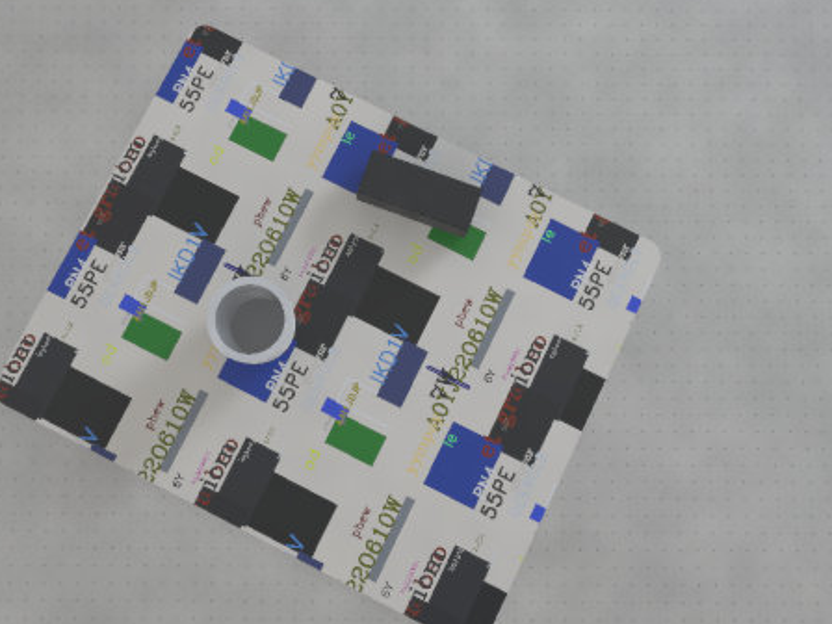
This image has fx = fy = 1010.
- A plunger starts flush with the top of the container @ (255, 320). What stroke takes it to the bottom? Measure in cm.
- 6 centimeters
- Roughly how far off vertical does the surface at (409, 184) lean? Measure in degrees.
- 90 deg
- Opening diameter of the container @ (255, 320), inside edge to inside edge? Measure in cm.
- 4 centimeters
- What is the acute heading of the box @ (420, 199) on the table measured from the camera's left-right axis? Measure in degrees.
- 20 deg
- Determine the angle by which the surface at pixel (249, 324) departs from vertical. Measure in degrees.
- 90 deg
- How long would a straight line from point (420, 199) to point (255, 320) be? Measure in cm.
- 14 centimeters
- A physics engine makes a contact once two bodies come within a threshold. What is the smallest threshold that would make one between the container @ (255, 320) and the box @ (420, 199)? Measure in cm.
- 8 centimeters
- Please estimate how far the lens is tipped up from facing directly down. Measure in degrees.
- 6 deg
